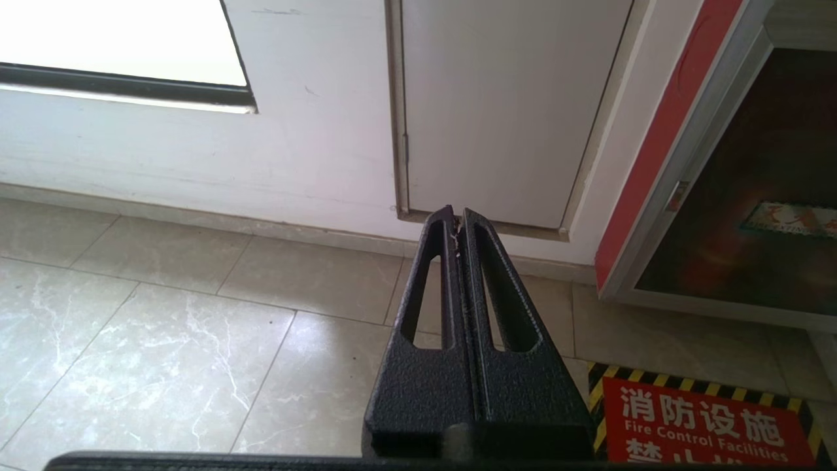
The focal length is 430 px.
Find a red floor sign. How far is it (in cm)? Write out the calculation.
Position in the image: (672, 426)
Endpoints: (605, 419), (799, 424)
Span in pixels = √((799 − 605)² + (424 − 419)²) = 194 px
Real span ≈ 51.0 cm
Depth = focal length × real span / span in pixels = 430 × 51.0 / 194 = 113.0 cm
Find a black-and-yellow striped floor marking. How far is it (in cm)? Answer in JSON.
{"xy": [599, 371], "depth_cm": 123.8}
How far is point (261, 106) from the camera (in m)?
1.201
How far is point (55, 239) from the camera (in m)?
1.600
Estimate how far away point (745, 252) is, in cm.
101.8
